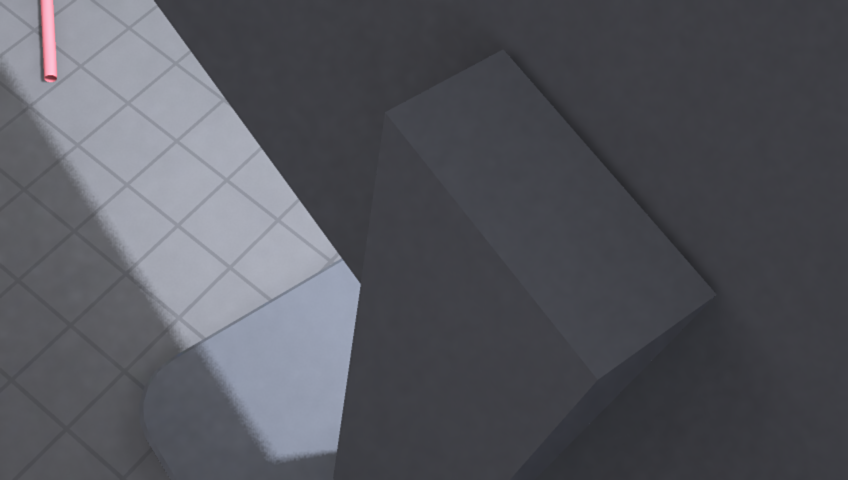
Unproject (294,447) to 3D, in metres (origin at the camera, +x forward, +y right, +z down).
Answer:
(0.402, -0.054, 0.087)

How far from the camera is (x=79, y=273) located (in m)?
0.436

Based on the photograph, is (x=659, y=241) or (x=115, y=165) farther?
(x=115, y=165)

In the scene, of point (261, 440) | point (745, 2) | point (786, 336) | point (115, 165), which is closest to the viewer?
point (745, 2)

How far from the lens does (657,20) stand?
0.434 feet

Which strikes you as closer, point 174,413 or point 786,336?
point 786,336

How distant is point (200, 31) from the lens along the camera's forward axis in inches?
12.92

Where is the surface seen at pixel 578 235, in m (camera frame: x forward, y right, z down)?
(0.152, 0.024, -0.001)

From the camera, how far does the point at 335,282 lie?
43.7 centimetres

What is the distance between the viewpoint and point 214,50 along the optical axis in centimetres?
32.5

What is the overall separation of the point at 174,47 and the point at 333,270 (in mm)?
153

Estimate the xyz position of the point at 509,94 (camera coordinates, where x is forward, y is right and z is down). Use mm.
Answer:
(163, 14, -25)

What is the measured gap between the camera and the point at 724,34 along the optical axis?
123mm

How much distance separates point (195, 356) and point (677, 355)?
283 mm

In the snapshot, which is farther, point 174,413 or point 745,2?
point 174,413

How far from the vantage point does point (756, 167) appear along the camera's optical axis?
13.1cm

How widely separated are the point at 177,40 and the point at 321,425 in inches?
8.66

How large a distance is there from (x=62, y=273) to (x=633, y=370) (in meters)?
0.332

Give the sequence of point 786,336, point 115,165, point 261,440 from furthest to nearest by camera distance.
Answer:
1. point 115,165
2. point 261,440
3. point 786,336

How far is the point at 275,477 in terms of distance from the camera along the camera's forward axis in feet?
1.299

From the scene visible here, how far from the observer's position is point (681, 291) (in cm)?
15.0

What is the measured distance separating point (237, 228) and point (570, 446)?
257 millimetres
